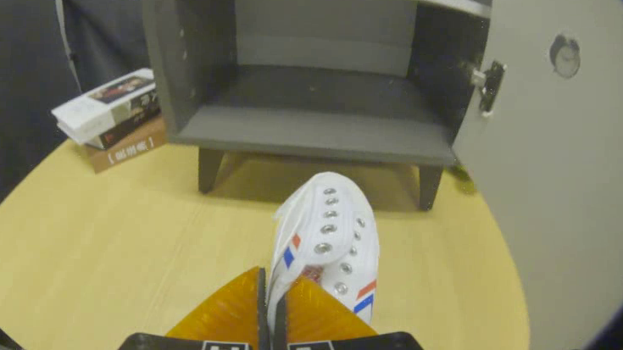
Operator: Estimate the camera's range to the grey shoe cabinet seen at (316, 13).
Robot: Around 43.4 centimeters.
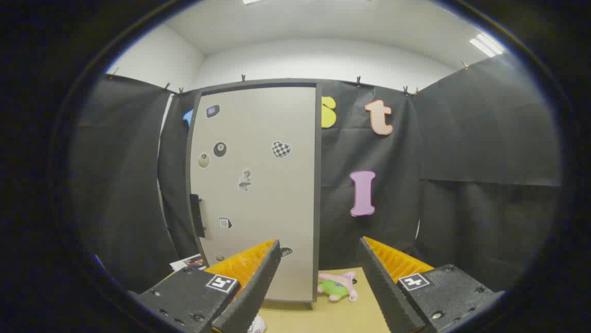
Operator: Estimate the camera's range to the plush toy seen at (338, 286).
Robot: Around 51.0 centimeters.
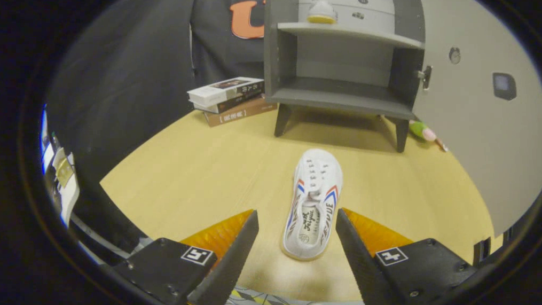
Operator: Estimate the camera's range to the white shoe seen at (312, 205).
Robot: Around 22.2 centimeters.
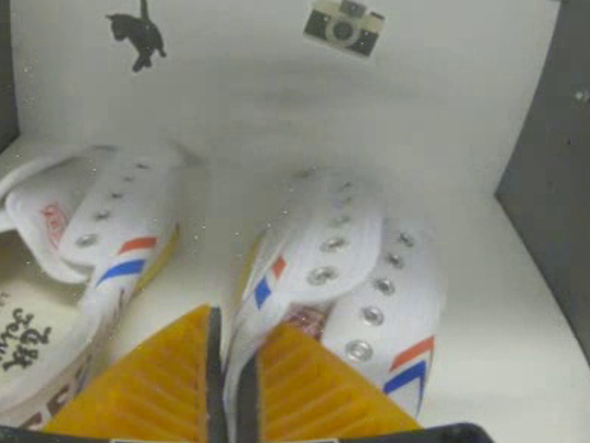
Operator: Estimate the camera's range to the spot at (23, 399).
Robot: Around 11.4 centimeters.
